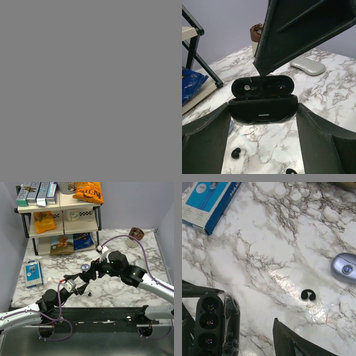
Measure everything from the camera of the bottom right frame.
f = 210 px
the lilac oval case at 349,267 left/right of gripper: right
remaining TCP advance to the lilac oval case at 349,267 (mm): 183
